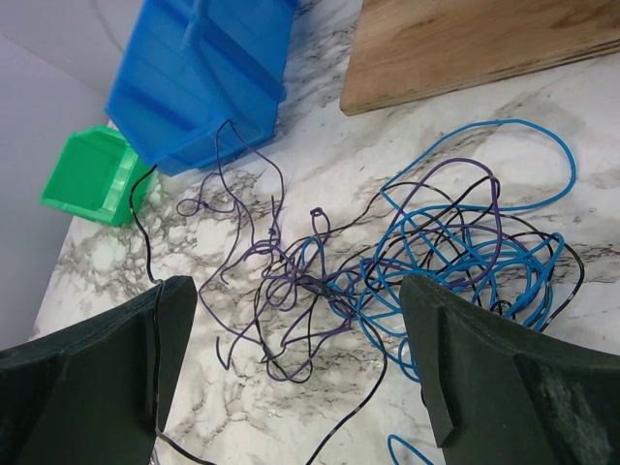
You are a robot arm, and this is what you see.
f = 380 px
from the fingertips, is the wooden board at 418,48 under 30 cm away
(yes/no) yes
Say whether the arm needs to shift left or right to align with the blue bin at 203,63. left
Forward distance along the tool axis, fingertips to the blue bin at 203,63? 22 cm
